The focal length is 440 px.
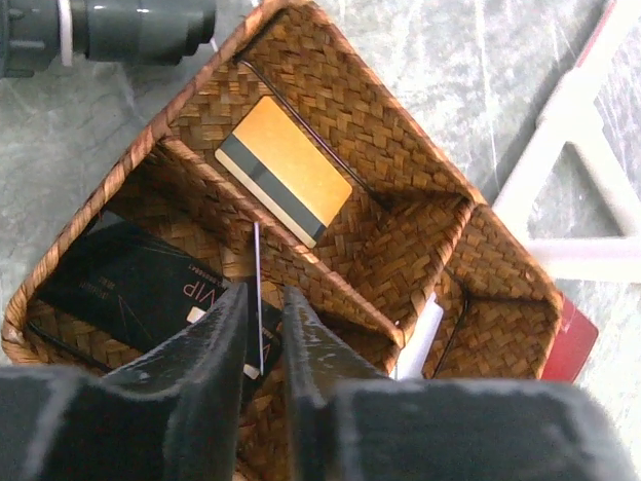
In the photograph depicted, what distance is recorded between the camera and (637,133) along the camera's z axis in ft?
1.766

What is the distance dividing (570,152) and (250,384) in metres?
0.391

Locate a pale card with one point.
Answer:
(420,337)

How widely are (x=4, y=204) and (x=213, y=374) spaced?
0.601ft

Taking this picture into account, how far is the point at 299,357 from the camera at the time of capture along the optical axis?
3.40 inches

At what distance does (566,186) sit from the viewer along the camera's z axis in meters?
0.452

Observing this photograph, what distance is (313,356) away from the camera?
0.086 m

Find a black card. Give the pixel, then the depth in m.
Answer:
(126, 291), 0.221 m

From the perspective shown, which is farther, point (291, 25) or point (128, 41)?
point (291, 25)

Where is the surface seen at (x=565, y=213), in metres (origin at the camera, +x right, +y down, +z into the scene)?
(0.236, -0.026, 0.449)

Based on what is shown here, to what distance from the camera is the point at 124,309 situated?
8.68 inches

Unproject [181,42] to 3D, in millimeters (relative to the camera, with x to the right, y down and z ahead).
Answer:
(-66, -93, 204)

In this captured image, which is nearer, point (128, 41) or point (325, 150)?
point (128, 41)

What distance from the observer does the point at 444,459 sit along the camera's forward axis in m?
0.031

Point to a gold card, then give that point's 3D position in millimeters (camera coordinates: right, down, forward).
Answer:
[286, 168], at (-22, -45, 275)

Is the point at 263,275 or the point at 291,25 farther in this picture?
the point at 263,275

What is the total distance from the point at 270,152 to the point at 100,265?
118mm

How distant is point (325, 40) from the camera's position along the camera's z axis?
214 mm

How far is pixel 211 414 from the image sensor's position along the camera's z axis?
2.84 inches

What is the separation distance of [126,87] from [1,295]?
0.122 meters
